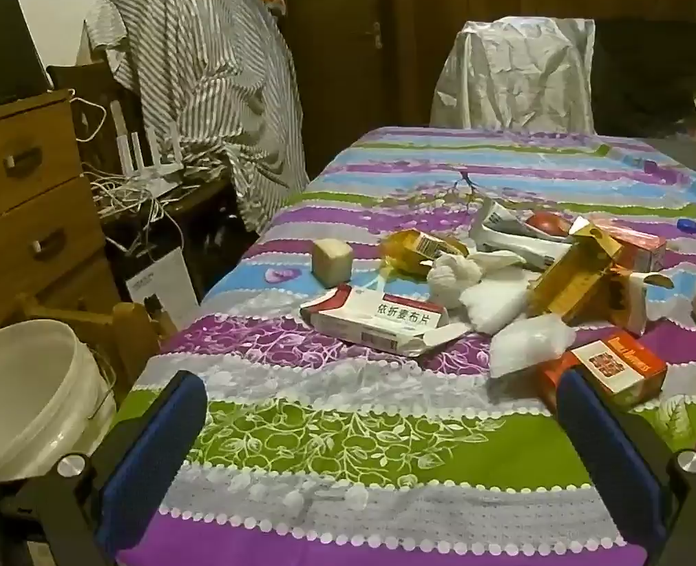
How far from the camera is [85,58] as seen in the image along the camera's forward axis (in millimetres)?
1167

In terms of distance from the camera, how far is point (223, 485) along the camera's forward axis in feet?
0.746

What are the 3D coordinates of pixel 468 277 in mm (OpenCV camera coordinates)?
(112, -5, 384)

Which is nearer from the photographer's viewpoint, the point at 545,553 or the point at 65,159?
the point at 545,553

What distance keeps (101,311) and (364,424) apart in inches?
35.66

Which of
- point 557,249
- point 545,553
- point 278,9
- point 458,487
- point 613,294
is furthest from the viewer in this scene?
point 278,9

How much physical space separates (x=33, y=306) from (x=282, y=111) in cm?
171.8

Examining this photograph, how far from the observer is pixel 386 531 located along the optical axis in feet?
0.642

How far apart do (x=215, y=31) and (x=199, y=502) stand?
1.620 m

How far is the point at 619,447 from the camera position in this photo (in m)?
0.071

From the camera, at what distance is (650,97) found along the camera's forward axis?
1361 millimetres

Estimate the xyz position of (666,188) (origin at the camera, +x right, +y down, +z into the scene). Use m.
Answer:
(0.651, -0.187, 0.671)

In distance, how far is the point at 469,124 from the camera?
62.99 inches

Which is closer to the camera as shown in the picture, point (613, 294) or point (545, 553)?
point (545, 553)

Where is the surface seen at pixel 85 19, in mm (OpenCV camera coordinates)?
(-1008, -945, 1118)

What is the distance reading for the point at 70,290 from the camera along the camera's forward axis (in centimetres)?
82.4

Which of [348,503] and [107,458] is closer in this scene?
[107,458]

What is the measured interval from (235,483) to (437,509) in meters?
0.119

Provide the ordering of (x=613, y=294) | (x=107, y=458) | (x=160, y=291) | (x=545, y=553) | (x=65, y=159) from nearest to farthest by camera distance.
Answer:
(x=107, y=458), (x=545, y=553), (x=613, y=294), (x=65, y=159), (x=160, y=291)

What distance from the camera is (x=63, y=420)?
262mm

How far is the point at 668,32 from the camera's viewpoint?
51.58 inches

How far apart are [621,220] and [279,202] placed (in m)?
1.349

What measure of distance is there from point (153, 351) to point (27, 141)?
0.652m
